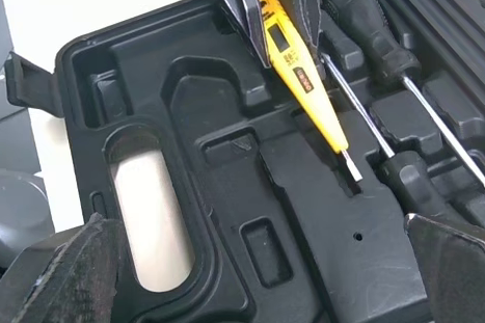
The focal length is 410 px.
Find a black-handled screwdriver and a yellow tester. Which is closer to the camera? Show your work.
Black-handled screwdriver: pixel (348, 0), depth ≈ 21.5 cm
Yellow tester: pixel (291, 57), depth ≈ 19.2 cm
Depths: 19.2 < 21.5
Answer: yellow tester
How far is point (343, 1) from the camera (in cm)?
21.7
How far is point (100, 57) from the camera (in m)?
0.22
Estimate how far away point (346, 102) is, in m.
0.20
